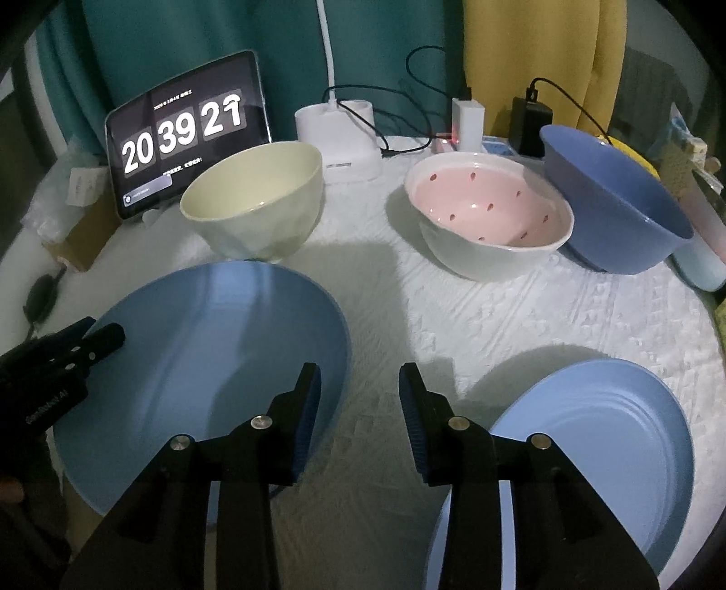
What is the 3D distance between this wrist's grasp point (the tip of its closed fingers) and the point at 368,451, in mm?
44

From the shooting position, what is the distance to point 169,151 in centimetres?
26.4

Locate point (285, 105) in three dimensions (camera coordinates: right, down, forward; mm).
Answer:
(-98, -254, 300)

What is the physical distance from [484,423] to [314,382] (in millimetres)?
96

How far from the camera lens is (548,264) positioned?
18.9 cm

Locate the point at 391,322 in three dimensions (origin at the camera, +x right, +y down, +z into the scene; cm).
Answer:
(2.0, 1.7, 17.5)

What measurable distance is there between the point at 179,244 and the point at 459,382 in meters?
0.288

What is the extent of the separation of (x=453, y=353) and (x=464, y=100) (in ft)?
0.855

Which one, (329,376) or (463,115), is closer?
(329,376)

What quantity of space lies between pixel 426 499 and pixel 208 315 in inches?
7.33

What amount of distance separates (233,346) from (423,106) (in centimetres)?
35.3

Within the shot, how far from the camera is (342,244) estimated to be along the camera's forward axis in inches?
8.78

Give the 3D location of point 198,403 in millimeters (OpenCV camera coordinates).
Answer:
(-104, 69, 149)

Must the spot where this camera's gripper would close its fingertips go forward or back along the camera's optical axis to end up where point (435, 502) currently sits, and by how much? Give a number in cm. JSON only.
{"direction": "back", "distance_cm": 2.1}

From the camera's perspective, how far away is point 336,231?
234 mm

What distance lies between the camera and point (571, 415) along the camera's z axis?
0.362 ft

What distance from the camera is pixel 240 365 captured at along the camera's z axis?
0.539 feet

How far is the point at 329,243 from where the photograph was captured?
0.226 meters

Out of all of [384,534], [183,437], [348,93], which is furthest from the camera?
[348,93]

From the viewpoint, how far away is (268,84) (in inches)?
10.89

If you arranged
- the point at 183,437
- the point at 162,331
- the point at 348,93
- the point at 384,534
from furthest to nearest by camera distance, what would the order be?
the point at 348,93
the point at 162,331
the point at 384,534
the point at 183,437

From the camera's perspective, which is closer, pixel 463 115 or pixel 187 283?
pixel 187 283

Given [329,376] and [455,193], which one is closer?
[329,376]

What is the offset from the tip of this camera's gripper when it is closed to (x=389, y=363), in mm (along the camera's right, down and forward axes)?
(16, 2, 30)

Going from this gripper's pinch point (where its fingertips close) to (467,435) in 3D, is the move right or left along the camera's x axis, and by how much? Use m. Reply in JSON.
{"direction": "right", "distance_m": 0.030}

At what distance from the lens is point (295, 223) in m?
0.189

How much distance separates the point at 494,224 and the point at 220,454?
0.243 metres
